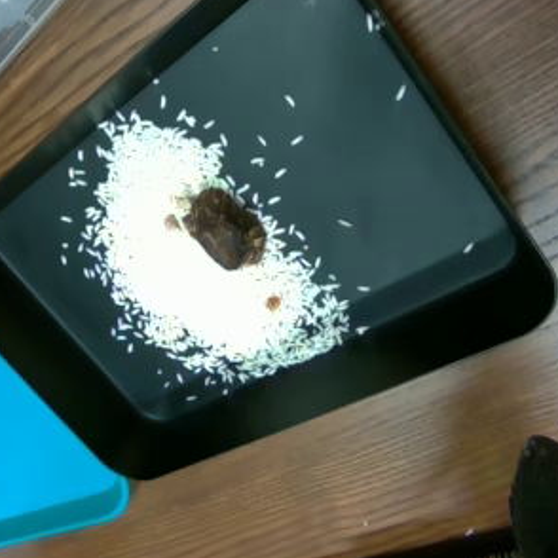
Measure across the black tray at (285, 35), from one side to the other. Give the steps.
Physical size ≈ 20.0 cm
Edges: (106, 83), (381, 390)
Size in pixels = √((381 − 106)² + (390 − 83)²) = 412 px
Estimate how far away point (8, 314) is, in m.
0.36
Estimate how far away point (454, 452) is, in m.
0.34
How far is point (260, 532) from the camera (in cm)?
42.4
